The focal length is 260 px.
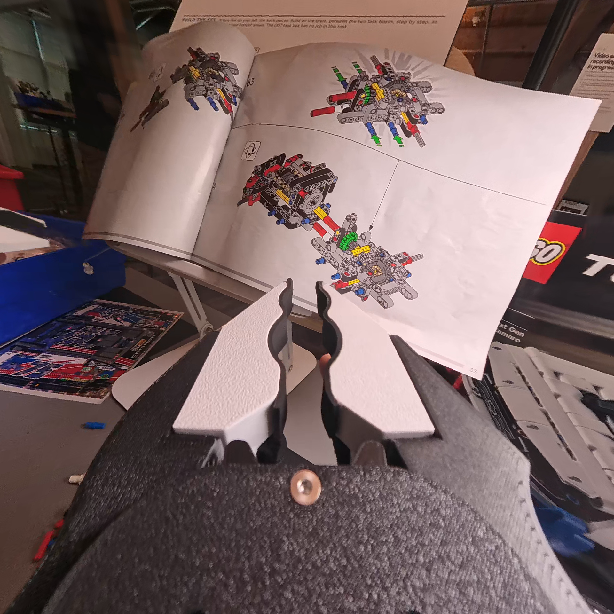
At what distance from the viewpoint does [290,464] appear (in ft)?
0.833

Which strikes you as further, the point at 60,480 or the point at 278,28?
the point at 278,28

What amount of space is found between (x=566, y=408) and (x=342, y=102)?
27.0 centimetres

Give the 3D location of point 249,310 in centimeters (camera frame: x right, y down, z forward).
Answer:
(-2.4, 0.2, 10.6)

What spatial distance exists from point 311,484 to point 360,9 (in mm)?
328

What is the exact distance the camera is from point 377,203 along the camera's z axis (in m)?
0.181

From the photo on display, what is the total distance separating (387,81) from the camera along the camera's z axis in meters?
0.181

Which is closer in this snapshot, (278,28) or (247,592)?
(247,592)

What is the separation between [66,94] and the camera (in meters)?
4.177

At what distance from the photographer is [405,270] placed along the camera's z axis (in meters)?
0.178

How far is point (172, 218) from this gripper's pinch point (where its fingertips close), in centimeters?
13.2

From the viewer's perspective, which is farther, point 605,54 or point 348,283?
point 605,54

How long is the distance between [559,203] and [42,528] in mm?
2766

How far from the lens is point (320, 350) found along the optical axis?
43.4 cm

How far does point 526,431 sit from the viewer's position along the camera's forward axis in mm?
201

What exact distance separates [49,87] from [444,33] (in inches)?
275.80

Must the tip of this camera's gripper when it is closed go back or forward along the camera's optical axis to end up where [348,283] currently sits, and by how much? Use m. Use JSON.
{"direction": "forward", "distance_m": 0.030}

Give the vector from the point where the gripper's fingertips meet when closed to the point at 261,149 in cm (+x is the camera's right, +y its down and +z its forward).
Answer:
(-3.6, -11.0, 5.1)

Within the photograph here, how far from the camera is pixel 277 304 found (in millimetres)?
110

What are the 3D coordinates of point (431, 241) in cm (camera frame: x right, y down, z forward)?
(8.5, -4.5, 17.6)

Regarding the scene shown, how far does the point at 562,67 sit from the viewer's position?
319.8 centimetres

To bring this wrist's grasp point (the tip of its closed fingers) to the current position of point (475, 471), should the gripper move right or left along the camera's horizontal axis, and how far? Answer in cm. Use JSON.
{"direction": "right", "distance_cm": 3.6}

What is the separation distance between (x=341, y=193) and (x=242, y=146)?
0.321 feet

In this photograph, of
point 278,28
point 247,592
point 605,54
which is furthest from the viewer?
point 605,54

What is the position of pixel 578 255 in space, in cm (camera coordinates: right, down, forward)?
(17.7, -3.3, 16.8)

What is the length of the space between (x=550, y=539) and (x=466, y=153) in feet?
0.981

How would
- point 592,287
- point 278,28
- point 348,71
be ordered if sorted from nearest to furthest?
point 592,287 < point 348,71 < point 278,28
